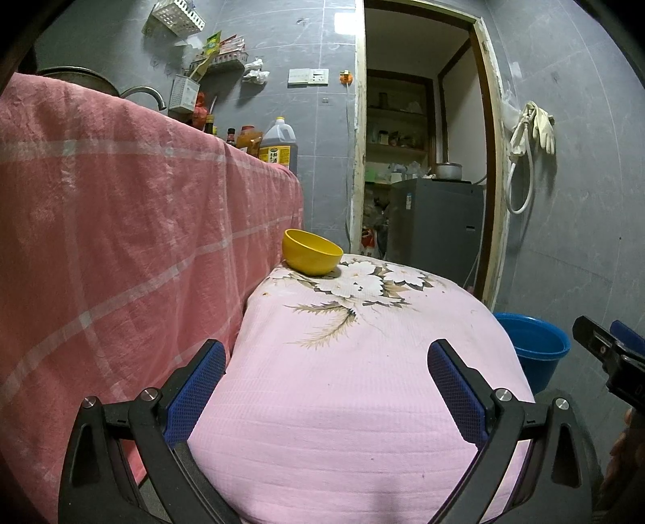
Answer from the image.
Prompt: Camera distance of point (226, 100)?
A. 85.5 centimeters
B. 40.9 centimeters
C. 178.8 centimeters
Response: A

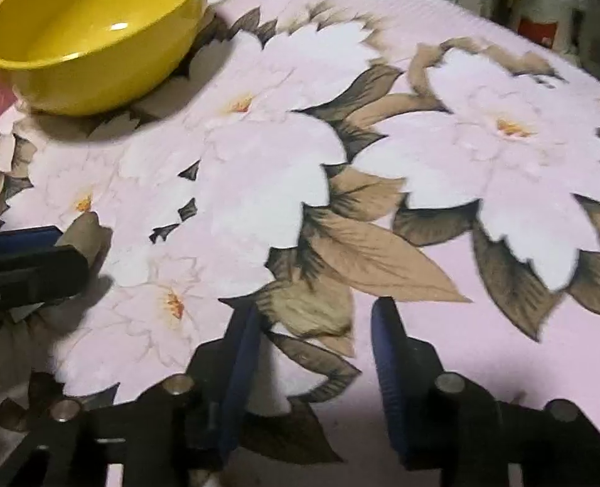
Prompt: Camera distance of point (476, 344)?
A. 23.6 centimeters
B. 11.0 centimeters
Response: B

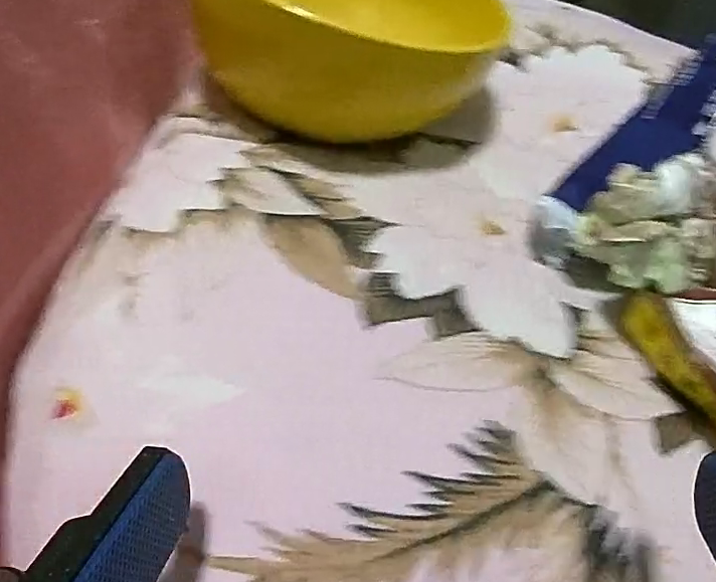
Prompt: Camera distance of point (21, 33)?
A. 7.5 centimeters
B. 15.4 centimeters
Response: B

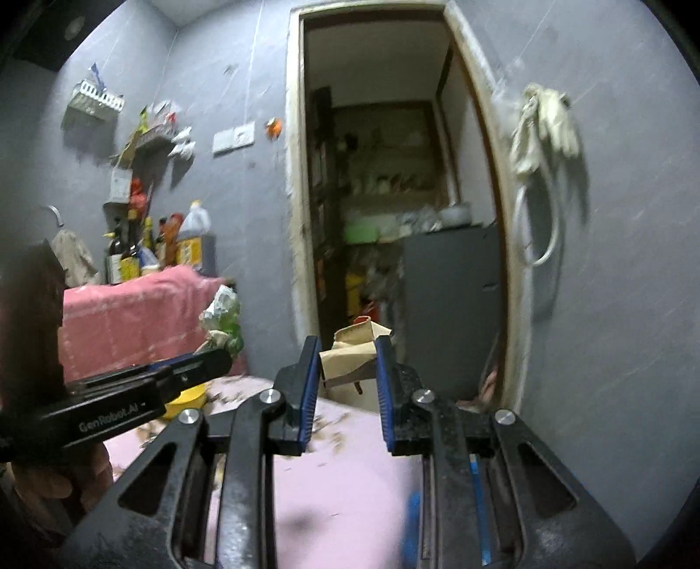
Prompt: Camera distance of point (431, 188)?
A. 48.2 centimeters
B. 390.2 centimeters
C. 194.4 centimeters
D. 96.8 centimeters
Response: C

